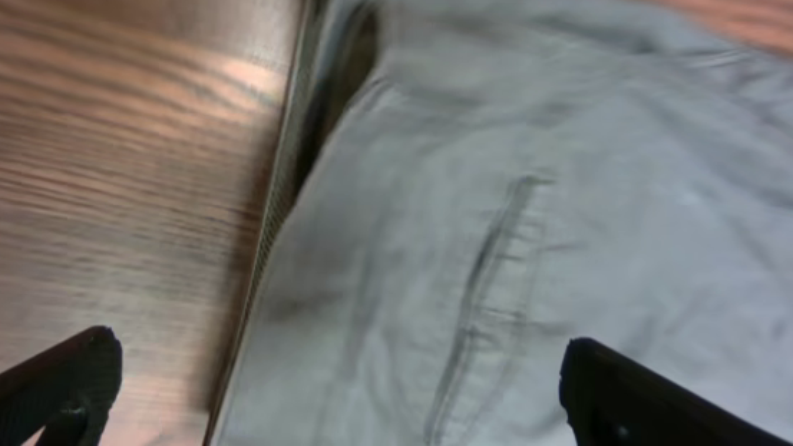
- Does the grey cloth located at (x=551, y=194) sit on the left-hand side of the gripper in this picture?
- No
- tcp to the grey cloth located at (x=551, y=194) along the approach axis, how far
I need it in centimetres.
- Something like 12.4 cm.
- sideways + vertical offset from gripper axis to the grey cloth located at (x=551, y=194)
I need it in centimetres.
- It's 9.8 cm to the right and 2.6 cm down in the gripper's frame.
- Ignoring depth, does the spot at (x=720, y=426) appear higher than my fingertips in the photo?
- No.
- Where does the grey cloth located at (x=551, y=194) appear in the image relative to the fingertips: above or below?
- The grey cloth located at (x=551, y=194) appears above the fingertips in the image.
